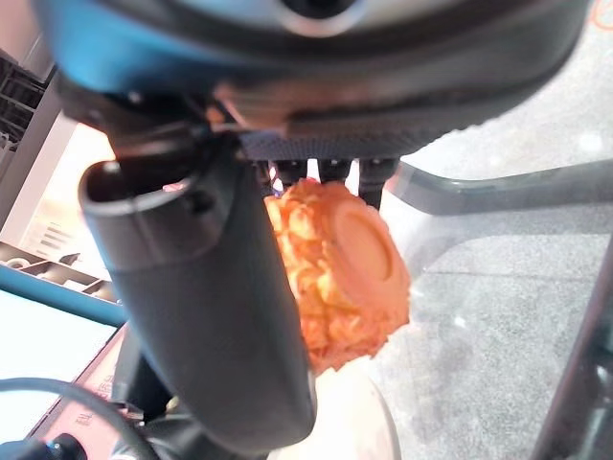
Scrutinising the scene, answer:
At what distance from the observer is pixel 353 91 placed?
0.159 ft

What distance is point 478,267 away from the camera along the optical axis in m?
0.586

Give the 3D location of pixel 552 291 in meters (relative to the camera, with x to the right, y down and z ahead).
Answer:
(0.388, 0.083, 0.455)

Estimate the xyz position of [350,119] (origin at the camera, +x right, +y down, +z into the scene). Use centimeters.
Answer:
(0.8, -2.2, 5.3)

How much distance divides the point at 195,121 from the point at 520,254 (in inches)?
24.72

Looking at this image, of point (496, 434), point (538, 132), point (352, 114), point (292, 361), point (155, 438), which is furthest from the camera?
point (538, 132)

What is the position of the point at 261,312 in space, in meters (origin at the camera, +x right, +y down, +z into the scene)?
(-0.010, 0.017, 0.066)

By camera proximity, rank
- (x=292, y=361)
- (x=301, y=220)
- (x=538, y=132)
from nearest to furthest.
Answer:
(x=292, y=361) → (x=301, y=220) → (x=538, y=132)

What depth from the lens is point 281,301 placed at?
0.230 ft

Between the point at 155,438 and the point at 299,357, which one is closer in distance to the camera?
the point at 299,357

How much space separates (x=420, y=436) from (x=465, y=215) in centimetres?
46.8

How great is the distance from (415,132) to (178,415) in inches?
8.47

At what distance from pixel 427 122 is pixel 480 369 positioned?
0.576 m

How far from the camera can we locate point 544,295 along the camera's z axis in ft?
1.517

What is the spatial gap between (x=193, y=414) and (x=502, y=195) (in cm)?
67.7

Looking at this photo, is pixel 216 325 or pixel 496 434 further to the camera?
pixel 496 434

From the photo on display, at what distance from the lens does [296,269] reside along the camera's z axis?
0.103 m

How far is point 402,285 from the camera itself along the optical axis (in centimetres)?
12.2

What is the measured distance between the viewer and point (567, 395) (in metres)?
0.151

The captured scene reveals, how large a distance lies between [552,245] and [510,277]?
0.265 feet

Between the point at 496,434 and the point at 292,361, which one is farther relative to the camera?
the point at 496,434

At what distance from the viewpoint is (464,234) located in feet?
2.141

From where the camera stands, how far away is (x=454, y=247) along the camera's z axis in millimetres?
658
